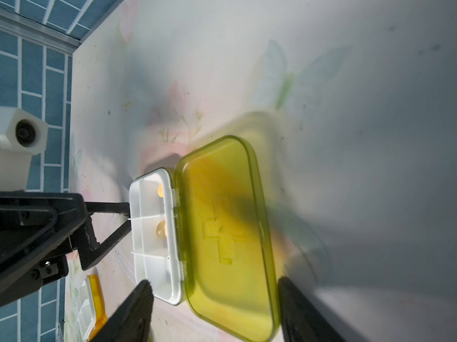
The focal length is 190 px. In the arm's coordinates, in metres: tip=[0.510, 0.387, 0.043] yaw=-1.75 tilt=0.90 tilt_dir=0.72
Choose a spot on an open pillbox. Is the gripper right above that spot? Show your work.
Open pillbox: pixel (148, 260)
Where the gripper would land: (231, 275)
Gap right in the image ≈ -0.071 m
Gap up in the image ≈ -0.008 m (measured in the arm's xy plane; from this camera angle, the point appears above the landing spot)
Image right, in the arm's axes = (cos(yaw), sin(yaw)) = (cos(-1.75), sin(-1.75)) = (-0.178, -0.984)
Image up, in the arm's axes = (-sin(yaw), cos(yaw)) = (0.984, -0.178)
Move = gap right × image right + gap up × image up = -0.071 × (-0.178, -0.984) + (-0.008) × (0.984, -0.178) = (0.005, 0.071) m
Target = tip + move = (0.510, 0.387) + (0.005, 0.071) = (0.515, 0.458) m
Distance to move = √(0.005² + 0.071²) = 0.071 m
Lined up (within 0.02 m)? 0.071 ≥ 0.02, so no
